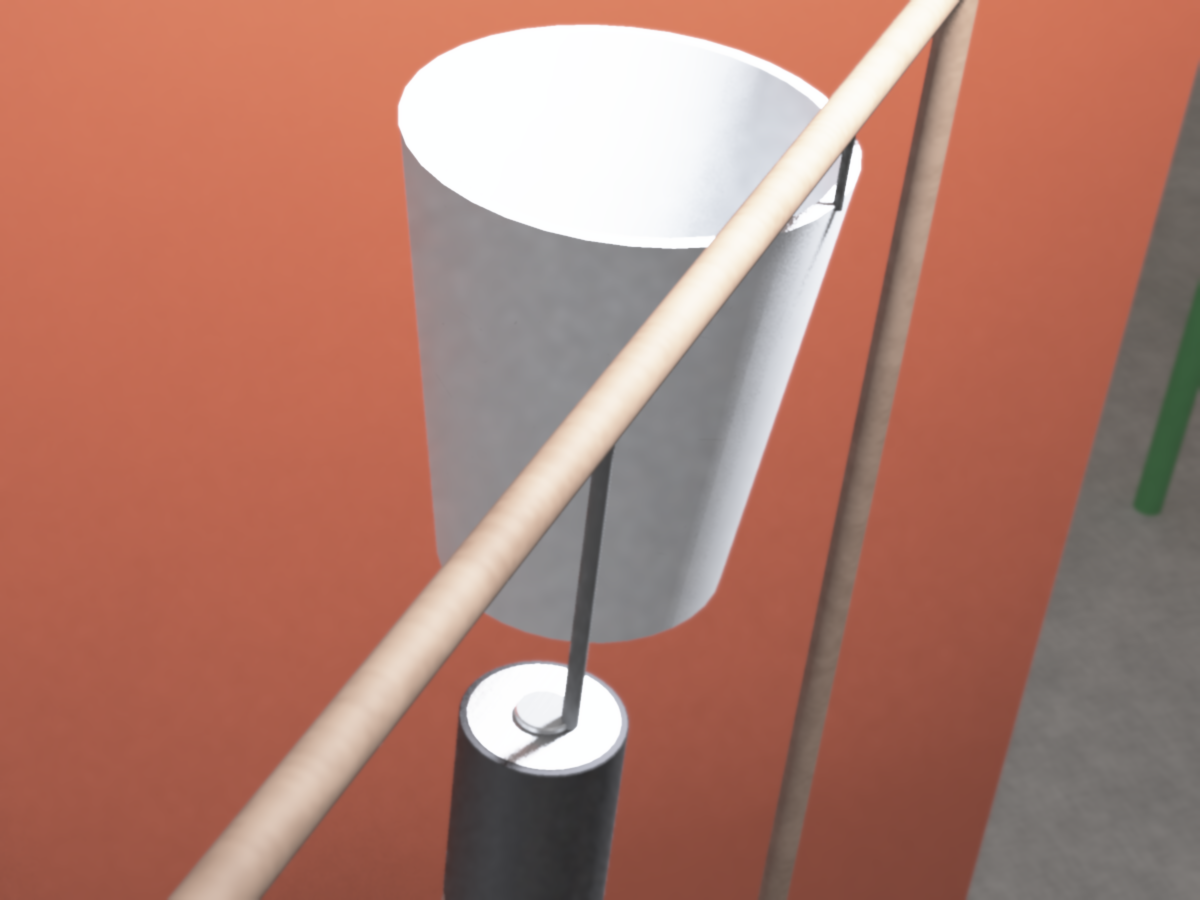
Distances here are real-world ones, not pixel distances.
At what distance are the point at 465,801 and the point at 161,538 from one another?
0.391 metres

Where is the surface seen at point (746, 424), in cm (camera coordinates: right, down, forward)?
(2.8, -0.5, 43.9)

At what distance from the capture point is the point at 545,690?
358 mm

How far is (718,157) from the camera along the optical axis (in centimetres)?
46.9

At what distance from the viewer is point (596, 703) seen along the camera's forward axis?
35.7 centimetres

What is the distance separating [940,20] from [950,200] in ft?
1.136

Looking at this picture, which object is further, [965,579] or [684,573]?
[965,579]

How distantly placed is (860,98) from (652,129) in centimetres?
8.3

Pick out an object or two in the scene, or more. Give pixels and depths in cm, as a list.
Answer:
- cup (586, 294): 40.4 cm

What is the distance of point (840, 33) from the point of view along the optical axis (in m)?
0.716

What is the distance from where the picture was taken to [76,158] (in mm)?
638

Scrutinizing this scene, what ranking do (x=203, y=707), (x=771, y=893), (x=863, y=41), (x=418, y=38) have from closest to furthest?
(x=771, y=893)
(x=418, y=38)
(x=863, y=41)
(x=203, y=707)

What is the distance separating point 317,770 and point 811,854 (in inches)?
28.48

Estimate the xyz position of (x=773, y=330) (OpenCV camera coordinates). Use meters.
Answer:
(0.032, -0.022, 0.424)

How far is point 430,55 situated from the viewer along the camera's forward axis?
663mm

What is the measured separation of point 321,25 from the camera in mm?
644

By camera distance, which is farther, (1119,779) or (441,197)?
(1119,779)

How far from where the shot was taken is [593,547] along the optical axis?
0.331 metres
